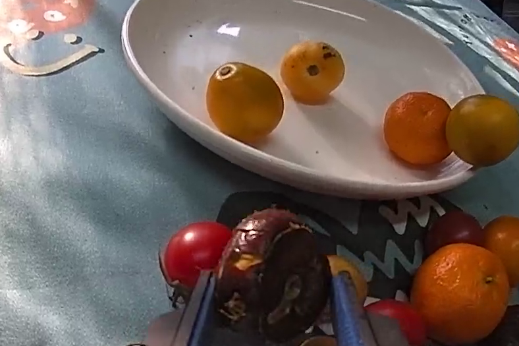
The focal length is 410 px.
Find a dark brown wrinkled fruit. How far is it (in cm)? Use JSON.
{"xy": [274, 278], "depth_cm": 11.1}
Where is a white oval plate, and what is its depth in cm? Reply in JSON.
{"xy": [205, 19], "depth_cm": 29.3}
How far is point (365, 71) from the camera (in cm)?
30.1
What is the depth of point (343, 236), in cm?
19.4
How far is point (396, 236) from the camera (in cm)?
20.2
